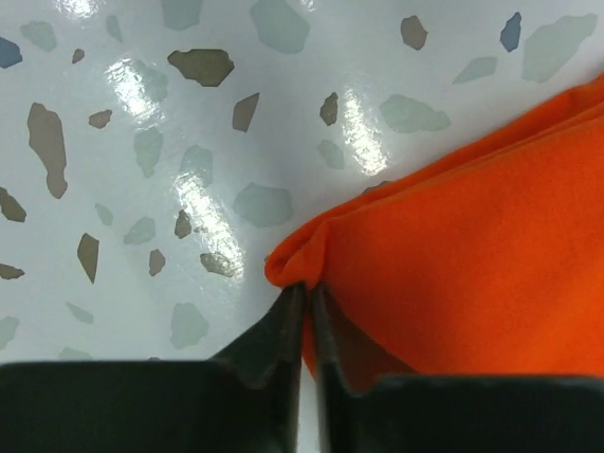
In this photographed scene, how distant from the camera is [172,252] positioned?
152 mm

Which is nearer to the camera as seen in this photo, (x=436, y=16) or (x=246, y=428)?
(x=246, y=428)

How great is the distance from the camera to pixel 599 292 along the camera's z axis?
5.46 inches

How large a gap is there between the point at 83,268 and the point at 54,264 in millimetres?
10

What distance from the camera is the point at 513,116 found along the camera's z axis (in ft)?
0.46

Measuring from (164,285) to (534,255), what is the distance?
0.426ft

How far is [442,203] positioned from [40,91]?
13.7 cm

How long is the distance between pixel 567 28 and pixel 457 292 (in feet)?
0.30

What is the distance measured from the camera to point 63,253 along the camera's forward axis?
0.15 m

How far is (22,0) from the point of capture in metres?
0.13

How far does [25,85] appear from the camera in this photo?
0.454ft

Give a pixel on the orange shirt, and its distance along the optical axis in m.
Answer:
[471,249], 0.135 m

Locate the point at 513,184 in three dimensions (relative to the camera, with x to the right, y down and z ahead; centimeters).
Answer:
(6.7, -1.3, 13.1)

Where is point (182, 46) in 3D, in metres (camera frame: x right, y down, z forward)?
(-0.038, -0.058, 0.135)

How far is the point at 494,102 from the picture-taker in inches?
5.48

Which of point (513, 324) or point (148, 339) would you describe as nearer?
point (513, 324)

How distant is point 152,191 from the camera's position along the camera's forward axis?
0.15m

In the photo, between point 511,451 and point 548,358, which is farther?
point 548,358
